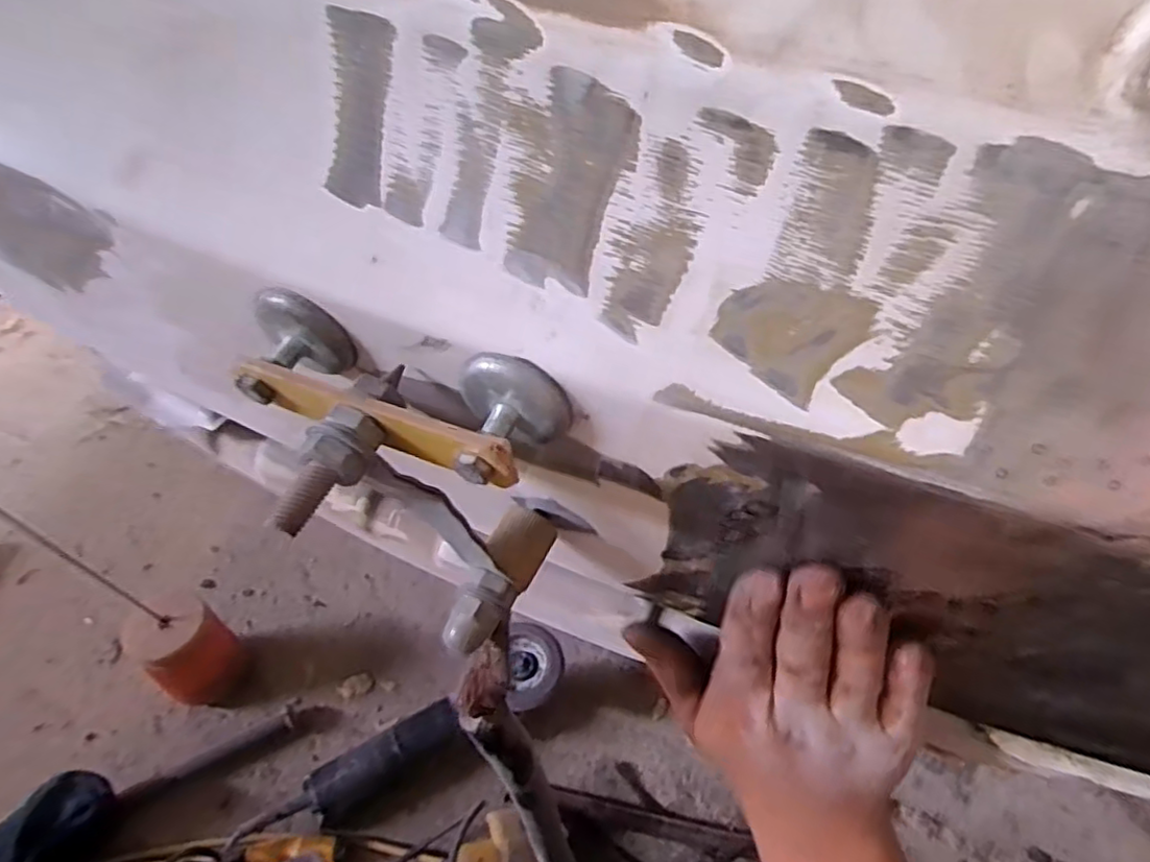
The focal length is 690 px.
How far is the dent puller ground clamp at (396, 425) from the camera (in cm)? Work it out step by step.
Edge pixels: (255, 298), (580, 523)
Actual size ≈ 12.7 cm
Size in the image = √((580 - 255)² + (523 - 298)²) = 395 px
Depth = focal length × actual size / size in the image = 690 × 12.7 / 395 = 22.2 cm
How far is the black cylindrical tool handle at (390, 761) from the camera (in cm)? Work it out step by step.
Edge pixels: (312, 809), (456, 712)
Actual size ≈ 18.0 cm
Size in the image = √((456 - 312)² + (809 - 712)²) = 174 px
Depth = focal length × actual size / size in the image = 690 × 18.0 / 174 = 71.4 cm
